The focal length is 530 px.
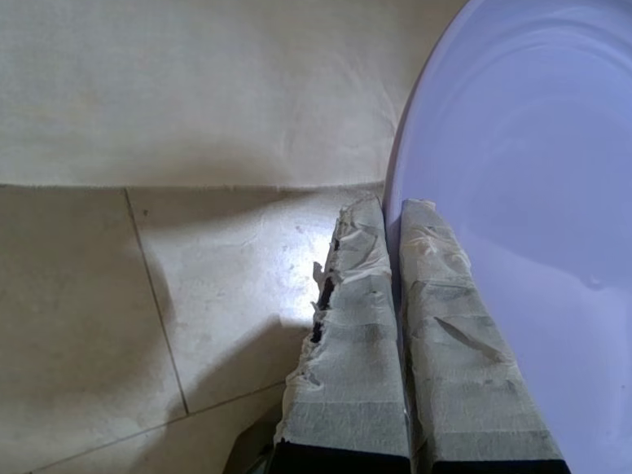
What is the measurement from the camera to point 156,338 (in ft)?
2.190

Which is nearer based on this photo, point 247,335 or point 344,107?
point 344,107

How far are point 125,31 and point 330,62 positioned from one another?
0.436ft

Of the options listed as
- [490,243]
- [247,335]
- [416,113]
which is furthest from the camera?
[247,335]

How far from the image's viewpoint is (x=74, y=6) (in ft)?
1.070

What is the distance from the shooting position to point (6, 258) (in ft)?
2.053

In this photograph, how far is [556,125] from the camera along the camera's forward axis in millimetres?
173

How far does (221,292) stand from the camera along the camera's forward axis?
2.272 feet

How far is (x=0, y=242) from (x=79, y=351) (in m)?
0.154

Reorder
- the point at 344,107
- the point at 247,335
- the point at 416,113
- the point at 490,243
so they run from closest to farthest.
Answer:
the point at 416,113 → the point at 490,243 → the point at 344,107 → the point at 247,335

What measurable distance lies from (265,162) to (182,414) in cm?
40.6

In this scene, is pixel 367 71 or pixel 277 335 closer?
pixel 367 71

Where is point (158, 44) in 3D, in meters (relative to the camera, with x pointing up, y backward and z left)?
(0.123, -0.345, 0.100)

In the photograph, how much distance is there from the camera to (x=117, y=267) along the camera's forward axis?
0.660 meters

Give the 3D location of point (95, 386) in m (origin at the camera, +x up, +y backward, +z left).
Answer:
(-0.179, -0.643, 0.262)

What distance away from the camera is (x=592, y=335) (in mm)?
178

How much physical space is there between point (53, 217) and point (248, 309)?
0.260 meters

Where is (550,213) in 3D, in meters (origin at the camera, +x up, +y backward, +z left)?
(0.008, -0.173, -0.080)

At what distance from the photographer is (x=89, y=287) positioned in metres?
0.649

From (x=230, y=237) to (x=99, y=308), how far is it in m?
0.179

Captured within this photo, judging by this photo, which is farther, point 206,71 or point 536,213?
point 206,71

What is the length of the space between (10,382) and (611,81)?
2.178 feet

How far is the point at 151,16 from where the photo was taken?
334 millimetres
